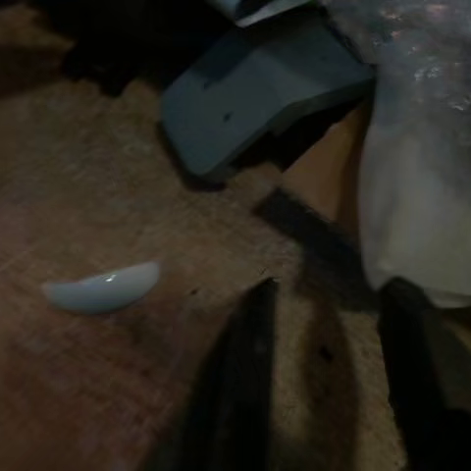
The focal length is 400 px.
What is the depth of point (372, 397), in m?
0.126
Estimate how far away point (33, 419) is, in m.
0.107
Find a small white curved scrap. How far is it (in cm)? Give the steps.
Position in the image: (100, 288)
Opposite edges: (100, 274), (108, 312)
Size in pixels = sqrt((108 - 100)^2 + (312 - 274)^2) = 39 px
Physical size ≈ 1.3 cm
Depth = focal length * physical size / size in pixels = 400 * 1.3 / 39 = 13.3 cm
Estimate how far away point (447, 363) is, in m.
0.074
